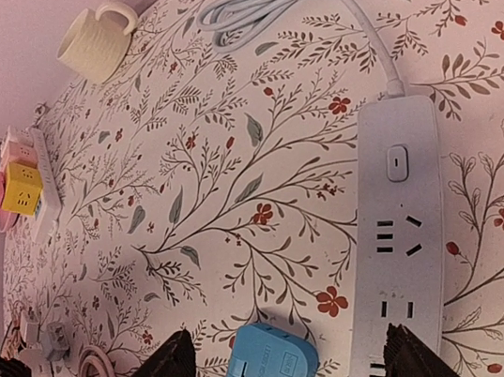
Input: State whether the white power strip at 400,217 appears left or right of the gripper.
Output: Right.
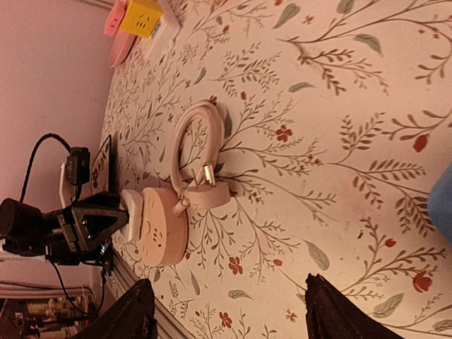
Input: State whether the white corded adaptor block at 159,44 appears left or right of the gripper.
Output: Left.
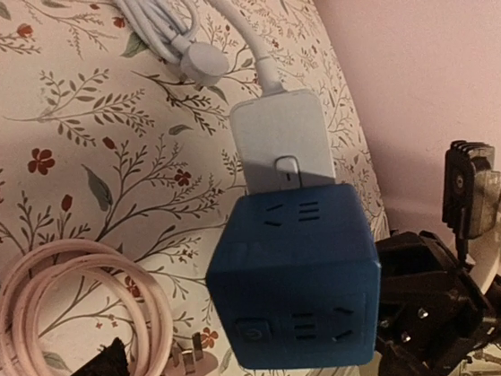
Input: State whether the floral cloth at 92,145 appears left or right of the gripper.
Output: Left.
